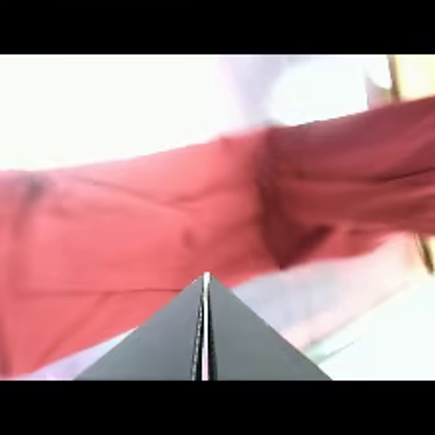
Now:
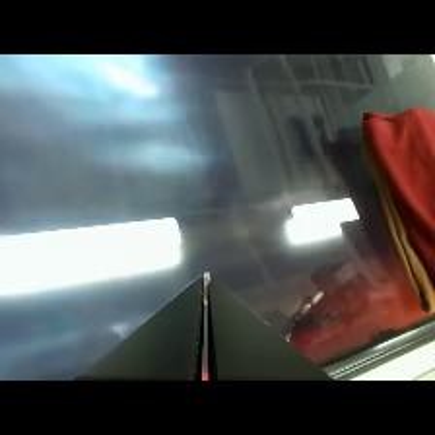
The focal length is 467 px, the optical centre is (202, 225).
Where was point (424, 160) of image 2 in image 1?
out of view
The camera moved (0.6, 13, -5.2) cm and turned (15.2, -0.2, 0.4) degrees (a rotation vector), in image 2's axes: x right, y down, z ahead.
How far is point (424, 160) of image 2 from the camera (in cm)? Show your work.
Match in image 1: out of view, so can't triangulate
Depth: about 81.2 cm
